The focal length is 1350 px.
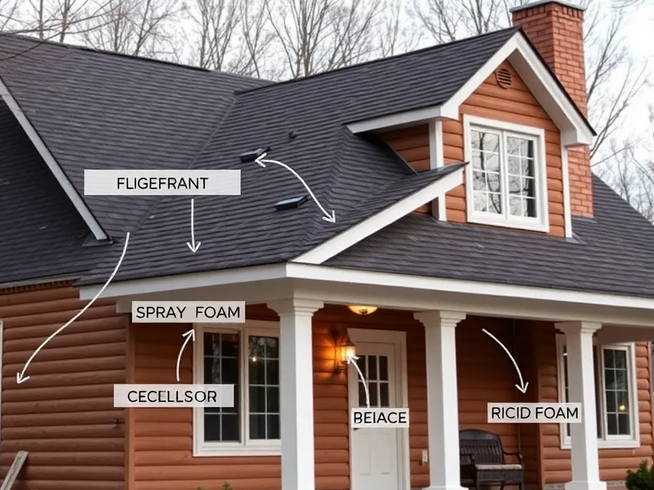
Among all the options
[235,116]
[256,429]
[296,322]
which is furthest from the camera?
[235,116]

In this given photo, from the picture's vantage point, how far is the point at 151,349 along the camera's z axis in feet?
51.7

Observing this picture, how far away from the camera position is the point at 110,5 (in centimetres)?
1785

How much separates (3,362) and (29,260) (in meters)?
1.38

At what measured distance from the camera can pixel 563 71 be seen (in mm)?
20874

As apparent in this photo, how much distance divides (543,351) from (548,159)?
302 centimetres

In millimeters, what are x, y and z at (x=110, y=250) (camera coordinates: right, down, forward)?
(-2625, 69, 16270)

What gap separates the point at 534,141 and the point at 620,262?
2.02 meters

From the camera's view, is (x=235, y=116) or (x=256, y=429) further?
(x=235, y=116)

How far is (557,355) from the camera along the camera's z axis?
1994 cm

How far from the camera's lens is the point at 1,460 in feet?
56.6

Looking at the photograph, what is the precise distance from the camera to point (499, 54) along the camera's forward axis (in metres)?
17.5

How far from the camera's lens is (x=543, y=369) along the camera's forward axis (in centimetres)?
1969

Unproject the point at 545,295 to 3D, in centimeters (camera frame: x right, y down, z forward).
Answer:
(261, 61, 1618)

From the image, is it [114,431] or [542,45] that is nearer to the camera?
[114,431]

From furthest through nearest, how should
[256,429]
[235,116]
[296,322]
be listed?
[235,116]
[256,429]
[296,322]

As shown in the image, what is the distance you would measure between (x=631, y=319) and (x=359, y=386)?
392cm

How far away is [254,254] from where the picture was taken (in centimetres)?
1400

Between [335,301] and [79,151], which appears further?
[79,151]

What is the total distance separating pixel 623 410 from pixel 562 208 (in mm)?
4524

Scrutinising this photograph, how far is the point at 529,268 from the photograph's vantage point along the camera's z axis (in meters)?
16.5

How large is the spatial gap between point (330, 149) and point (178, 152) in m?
3.08

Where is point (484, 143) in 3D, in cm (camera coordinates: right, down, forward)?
(205, -133, 1761)
